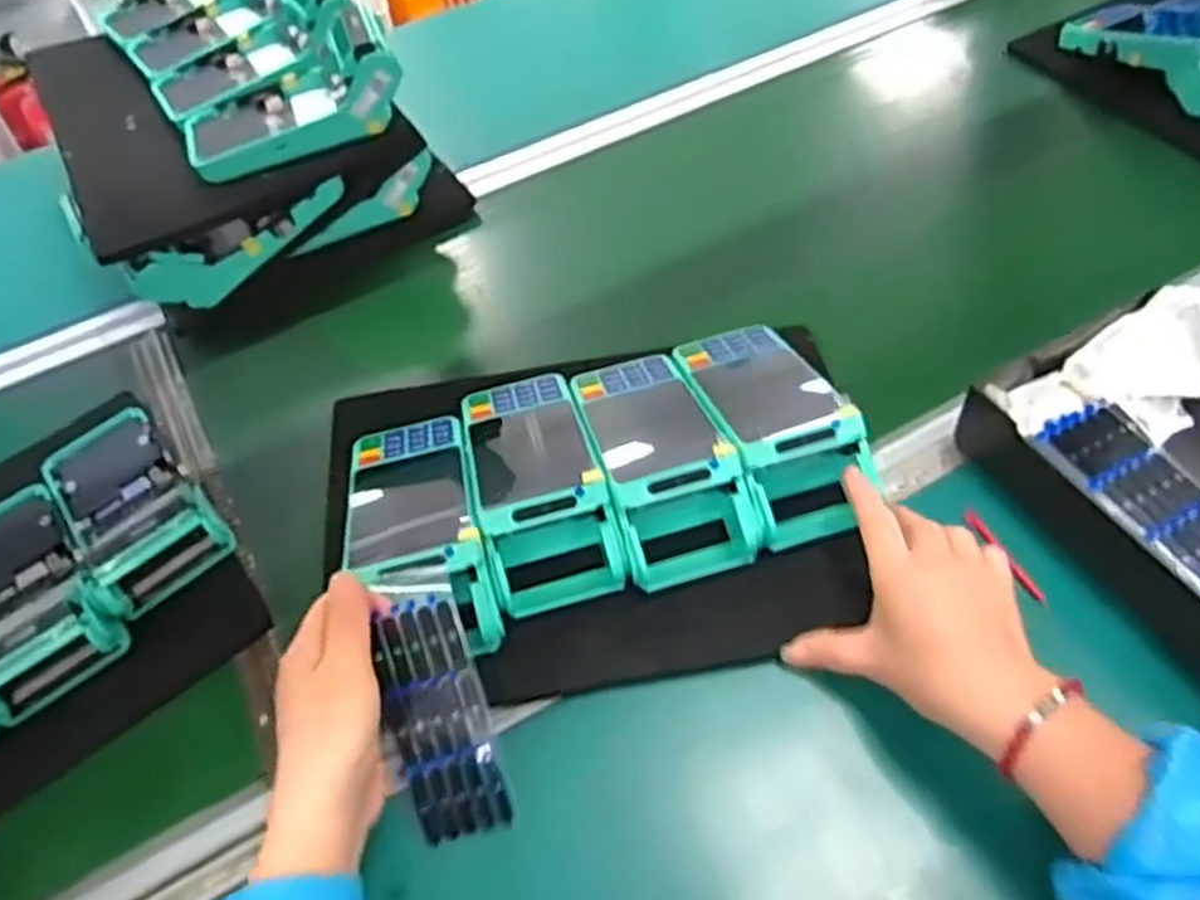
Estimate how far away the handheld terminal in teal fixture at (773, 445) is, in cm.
55.7
